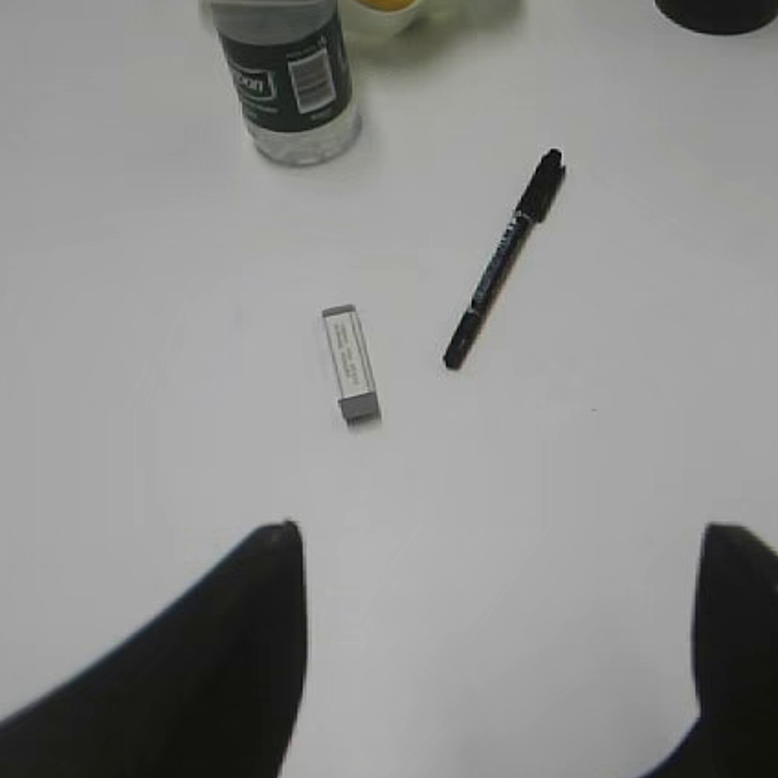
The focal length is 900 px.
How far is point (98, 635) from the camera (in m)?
0.32
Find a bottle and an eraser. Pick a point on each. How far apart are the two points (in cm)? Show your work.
Bottle: pixel (279, 59), depth ≈ 40.9 cm
Eraser: pixel (351, 362), depth ≈ 38.0 cm
Gap across the image ≈ 14.1 cm
Depth gap = 40.9 - 38.0 = 2.9 cm
Distance = √(gap across the image² + depth gap²) = √(14.1² + 2.9²) = 14.4 cm
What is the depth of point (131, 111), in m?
0.49
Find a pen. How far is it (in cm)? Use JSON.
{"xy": [505, 257], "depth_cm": 41.5}
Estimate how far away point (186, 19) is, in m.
0.53
